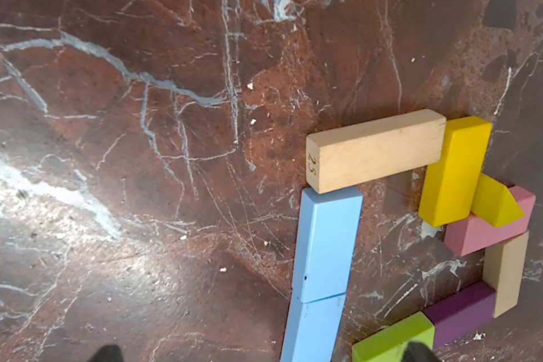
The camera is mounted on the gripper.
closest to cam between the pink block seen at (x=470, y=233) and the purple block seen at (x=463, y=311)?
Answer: When the pink block seen at (x=470, y=233) and the purple block seen at (x=463, y=311) are compared by distance to the camera, the closer is the pink block.
